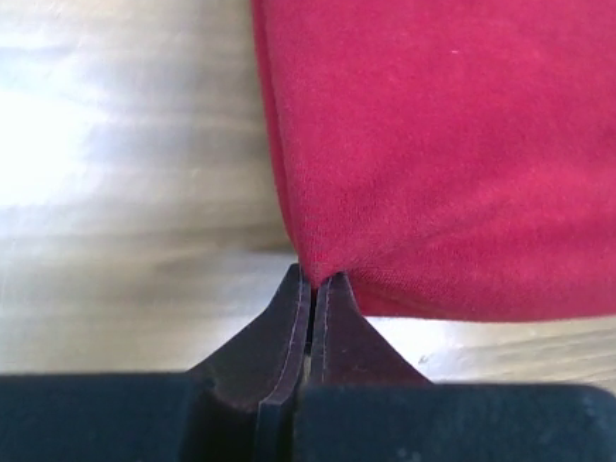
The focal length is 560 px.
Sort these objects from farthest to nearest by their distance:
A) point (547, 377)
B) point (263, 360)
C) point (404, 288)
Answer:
1. point (547, 377)
2. point (404, 288)
3. point (263, 360)

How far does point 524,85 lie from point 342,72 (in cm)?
8.8

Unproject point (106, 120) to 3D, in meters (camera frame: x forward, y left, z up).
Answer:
(0.193, 0.069, 0.038)

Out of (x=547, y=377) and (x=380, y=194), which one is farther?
(x=547, y=377)

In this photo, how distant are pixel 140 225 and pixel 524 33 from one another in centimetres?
17.6

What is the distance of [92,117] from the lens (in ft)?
0.629

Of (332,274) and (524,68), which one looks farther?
(524,68)

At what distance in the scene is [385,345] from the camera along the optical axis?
0.091 meters

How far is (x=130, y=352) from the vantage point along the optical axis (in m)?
0.199

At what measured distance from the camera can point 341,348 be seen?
0.296ft

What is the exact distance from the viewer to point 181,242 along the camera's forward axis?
0.666 feet

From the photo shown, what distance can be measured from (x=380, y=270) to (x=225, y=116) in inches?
3.56

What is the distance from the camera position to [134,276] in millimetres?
199

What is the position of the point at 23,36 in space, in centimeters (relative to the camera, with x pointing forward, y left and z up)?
(18.4, 9.3, 6.4)

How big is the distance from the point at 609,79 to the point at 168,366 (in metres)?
0.223

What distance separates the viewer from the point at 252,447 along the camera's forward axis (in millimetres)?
50

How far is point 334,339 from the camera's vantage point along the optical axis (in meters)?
0.094

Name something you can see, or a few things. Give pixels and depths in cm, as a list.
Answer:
- dark red t-shirt (495, 106): 20.5 cm
